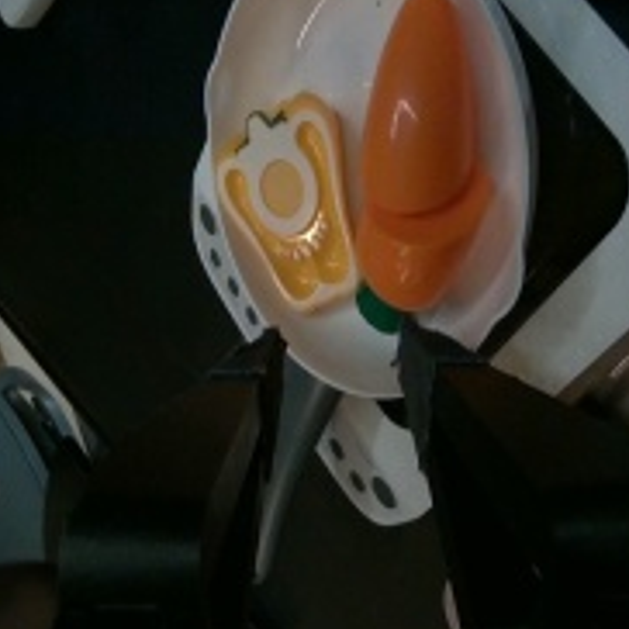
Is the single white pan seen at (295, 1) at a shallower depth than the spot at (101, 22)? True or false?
true
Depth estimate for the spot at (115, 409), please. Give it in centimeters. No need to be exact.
37 centimeters or so.
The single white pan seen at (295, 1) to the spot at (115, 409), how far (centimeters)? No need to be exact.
It's about 27 centimeters.
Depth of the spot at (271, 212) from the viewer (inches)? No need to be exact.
It's about 7 inches away.
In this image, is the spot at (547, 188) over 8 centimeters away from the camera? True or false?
true
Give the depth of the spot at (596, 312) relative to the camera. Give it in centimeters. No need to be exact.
The spot at (596, 312) sits about 16 centimeters away.
